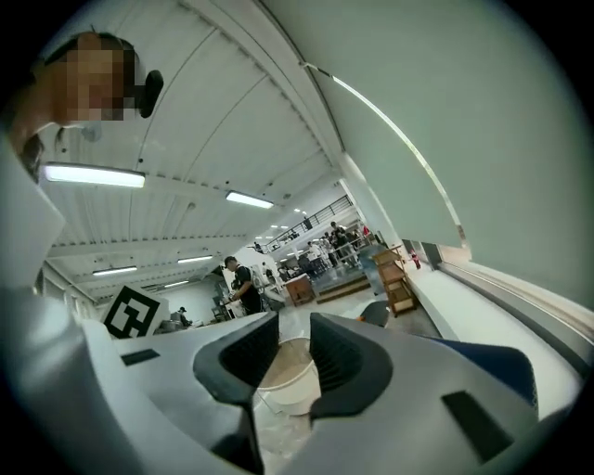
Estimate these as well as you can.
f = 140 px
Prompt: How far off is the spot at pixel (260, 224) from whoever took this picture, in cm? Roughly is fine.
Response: About 438 cm.

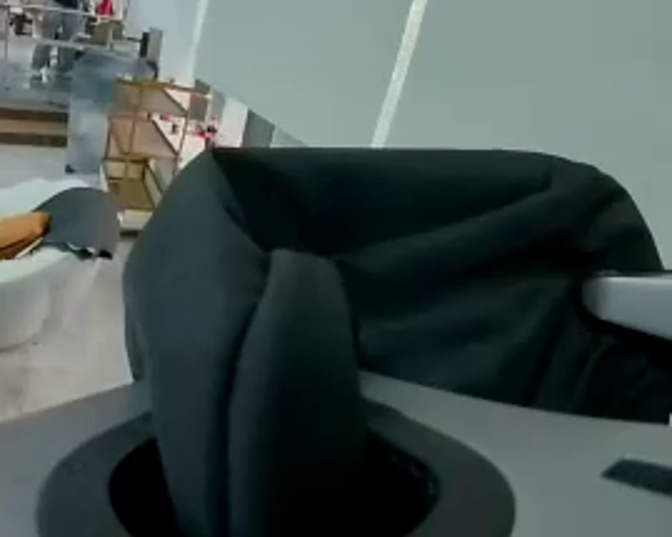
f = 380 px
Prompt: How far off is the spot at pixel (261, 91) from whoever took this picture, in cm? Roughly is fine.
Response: About 136 cm.

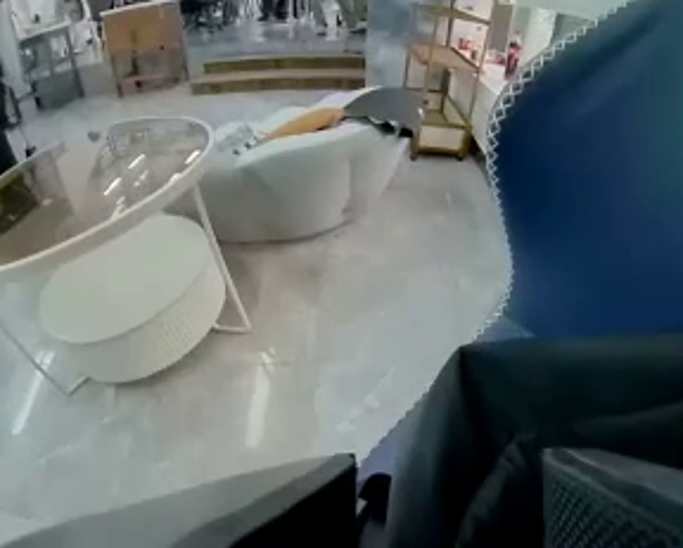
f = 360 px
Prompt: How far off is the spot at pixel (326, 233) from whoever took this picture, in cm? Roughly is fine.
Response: About 122 cm.

